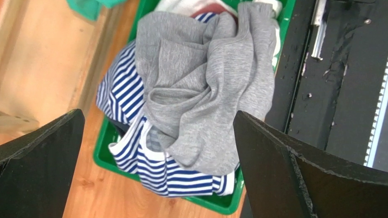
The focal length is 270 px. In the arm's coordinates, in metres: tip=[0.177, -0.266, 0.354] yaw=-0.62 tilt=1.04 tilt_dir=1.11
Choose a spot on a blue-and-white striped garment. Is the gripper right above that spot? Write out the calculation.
Blue-and-white striped garment: pixel (121, 93)
Spot straight below the gripper: (196, 120)
Offset right in the image ≈ -0.108 m
Offset up in the image ≈ 0.036 m
Image right, in the arm's axes = (cos(yaw), sin(yaw)) = (cos(-0.62), sin(-0.62)) = (0.814, -0.581)
Image up, in the arm's axes = (-sin(yaw), cos(yaw)) = (0.581, 0.814)
Move = offset right × image right + offset up × image up = -0.108 × (0.814, -0.581) + 0.036 × (0.581, 0.814) = (-0.067, 0.092) m
Goal = tip + move = (0.177, -0.266) + (-0.067, 0.092) = (0.110, -0.174) m
Distance to move = √((-0.067)² + 0.092²) = 0.114 m
Lined up (within 0.02 m)? 0.114 ≥ 0.02, so no
